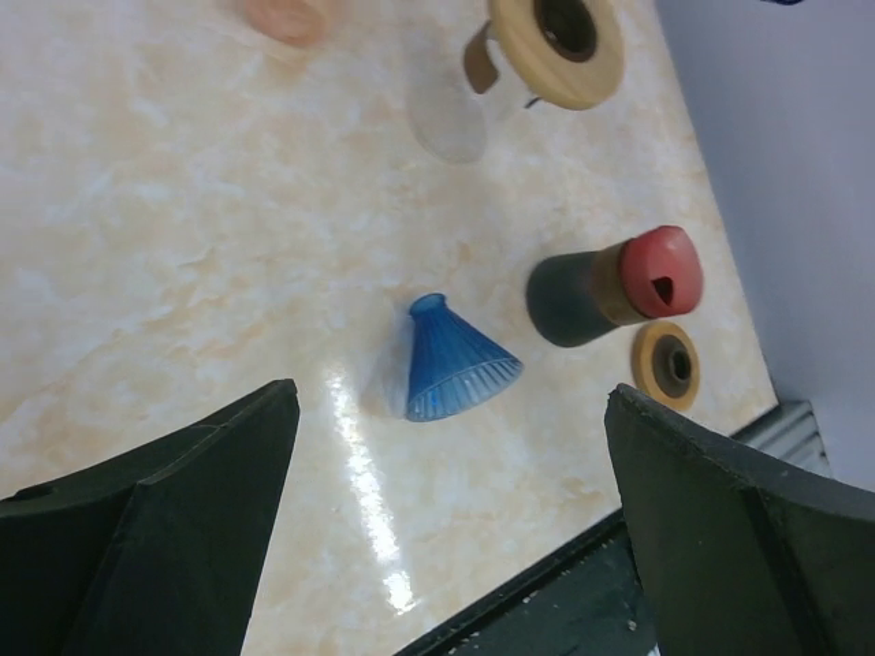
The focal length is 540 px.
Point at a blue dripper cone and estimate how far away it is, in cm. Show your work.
Position in the image: (460, 368)
Opposite edges: (412, 357), (517, 360)
Apparent size = √((517 - 412)² + (360 - 357)²) = 105 px
Physical size ≈ 7.7 cm
Distance = focal length × physical size / apparent size = 540 × 7.7 / 105 = 39.6 cm
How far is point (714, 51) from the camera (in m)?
0.710
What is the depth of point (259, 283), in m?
0.378
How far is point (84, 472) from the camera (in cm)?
8.7
